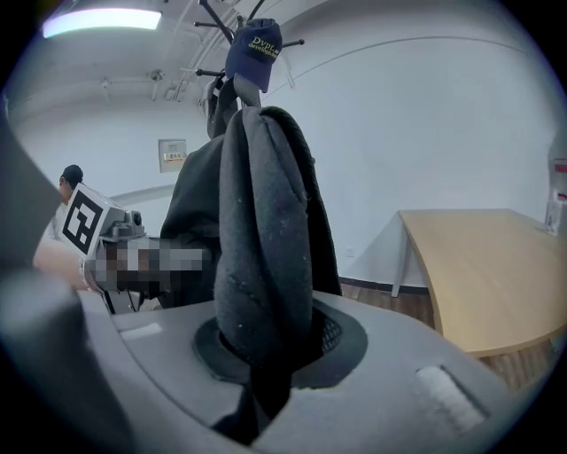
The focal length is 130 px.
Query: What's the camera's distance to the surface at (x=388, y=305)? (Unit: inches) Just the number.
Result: 32.7
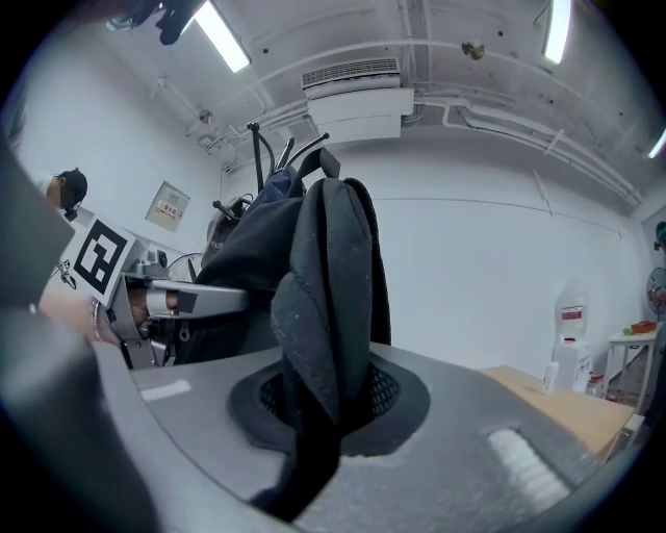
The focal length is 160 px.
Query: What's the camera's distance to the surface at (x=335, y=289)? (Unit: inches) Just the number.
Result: 3.0
